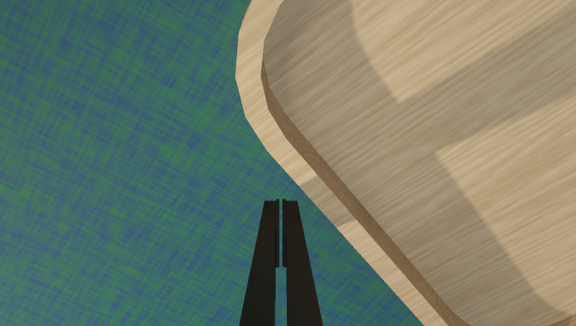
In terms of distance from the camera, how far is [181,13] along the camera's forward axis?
16.9 centimetres

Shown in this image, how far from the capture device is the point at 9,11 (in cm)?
16.8

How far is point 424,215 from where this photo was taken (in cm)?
20.7

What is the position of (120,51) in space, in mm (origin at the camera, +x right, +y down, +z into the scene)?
(-61, -40, 175)

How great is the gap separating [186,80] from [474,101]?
10.8 cm

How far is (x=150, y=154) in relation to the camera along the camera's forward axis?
0.195 metres

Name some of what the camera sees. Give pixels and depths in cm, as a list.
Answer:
- tray (471,132): 18.9 cm

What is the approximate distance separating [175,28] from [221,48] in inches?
0.68

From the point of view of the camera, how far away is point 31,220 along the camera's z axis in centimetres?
20.9

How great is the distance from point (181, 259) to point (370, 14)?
0.437 ft

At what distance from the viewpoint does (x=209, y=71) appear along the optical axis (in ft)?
0.587

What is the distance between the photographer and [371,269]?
0.736 ft

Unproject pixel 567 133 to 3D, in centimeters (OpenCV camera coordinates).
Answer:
(10.9, -1.1, 19.0)

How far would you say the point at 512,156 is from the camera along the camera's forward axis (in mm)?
194
